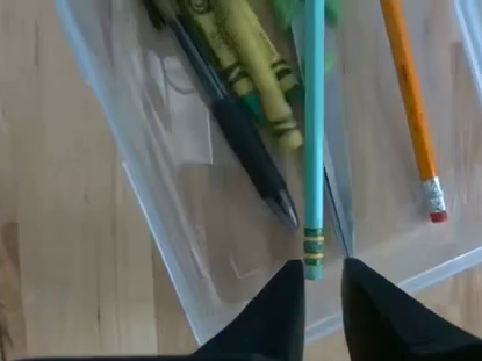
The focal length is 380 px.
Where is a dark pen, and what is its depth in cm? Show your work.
Pixel: (229, 114)
Edge pixels: (215, 117), (239, 102)
Size in pixels = sqrt((239 - 215)^2 + (117 - 102)^2) = 28 px
Actual size ≈ 1.0 cm
Depth = focal length * actual size / size in pixels = 380 * 1.0 / 28 = 13.6 cm
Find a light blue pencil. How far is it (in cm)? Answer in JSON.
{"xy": [315, 207], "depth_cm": 12.7}
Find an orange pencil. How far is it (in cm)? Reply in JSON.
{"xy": [397, 34], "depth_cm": 15.0}
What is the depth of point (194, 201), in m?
0.145
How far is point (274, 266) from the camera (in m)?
0.153
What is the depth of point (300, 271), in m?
0.096
